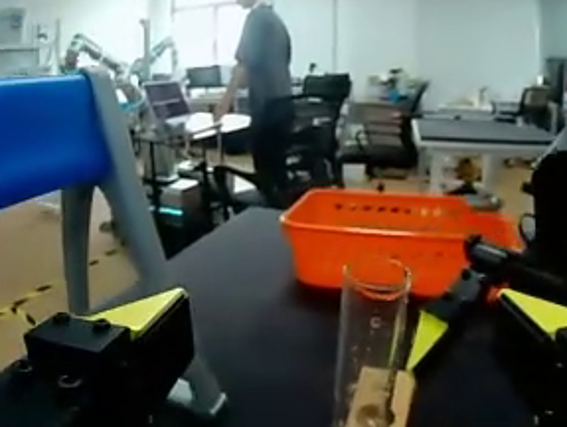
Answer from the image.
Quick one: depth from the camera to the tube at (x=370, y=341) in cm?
about 12.1 cm
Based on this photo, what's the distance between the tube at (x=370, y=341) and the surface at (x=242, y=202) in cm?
about 170.3 cm
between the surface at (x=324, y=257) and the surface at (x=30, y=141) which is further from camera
the surface at (x=324, y=257)
